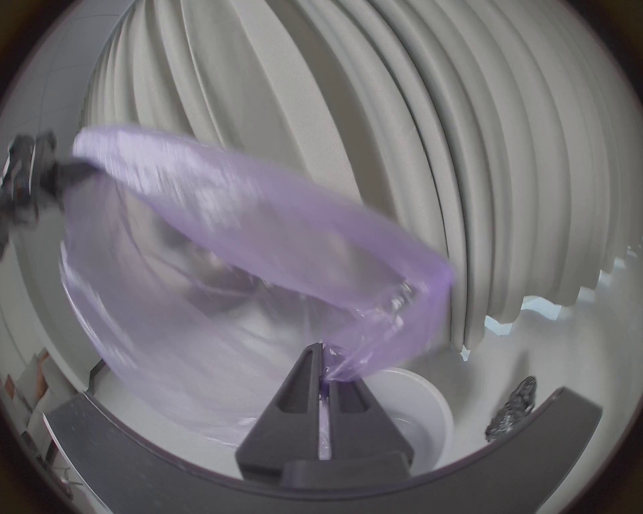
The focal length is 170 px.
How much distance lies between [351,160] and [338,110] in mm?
97

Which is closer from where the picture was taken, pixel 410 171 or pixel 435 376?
pixel 410 171

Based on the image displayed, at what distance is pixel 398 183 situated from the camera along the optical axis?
0.981 feet

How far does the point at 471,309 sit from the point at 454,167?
326 mm

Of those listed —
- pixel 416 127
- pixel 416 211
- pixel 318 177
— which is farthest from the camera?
pixel 318 177

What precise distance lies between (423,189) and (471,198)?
93mm

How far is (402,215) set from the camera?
338 mm

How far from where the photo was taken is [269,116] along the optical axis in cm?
30.7

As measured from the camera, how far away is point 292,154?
35.4 cm

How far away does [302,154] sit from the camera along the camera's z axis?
354mm

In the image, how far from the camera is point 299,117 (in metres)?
0.294

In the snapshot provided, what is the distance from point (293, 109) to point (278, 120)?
0.047 m

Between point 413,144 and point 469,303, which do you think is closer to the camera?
point 413,144

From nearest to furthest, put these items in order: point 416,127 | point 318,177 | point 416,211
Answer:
point 416,127, point 416,211, point 318,177

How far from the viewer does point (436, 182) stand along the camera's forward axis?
0.254 meters

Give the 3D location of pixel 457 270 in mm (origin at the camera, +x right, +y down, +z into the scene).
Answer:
(284, 25, 301)

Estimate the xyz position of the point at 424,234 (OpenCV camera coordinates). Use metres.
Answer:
(0.200, -0.047, 0.303)

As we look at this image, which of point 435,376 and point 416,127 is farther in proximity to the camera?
point 435,376

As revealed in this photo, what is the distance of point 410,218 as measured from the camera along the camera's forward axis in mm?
316

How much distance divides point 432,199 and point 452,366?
0.478 m

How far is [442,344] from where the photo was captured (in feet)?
1.347

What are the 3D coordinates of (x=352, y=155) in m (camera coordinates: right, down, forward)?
(0.057, -0.183, 0.278)

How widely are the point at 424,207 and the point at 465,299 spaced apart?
236 millimetres
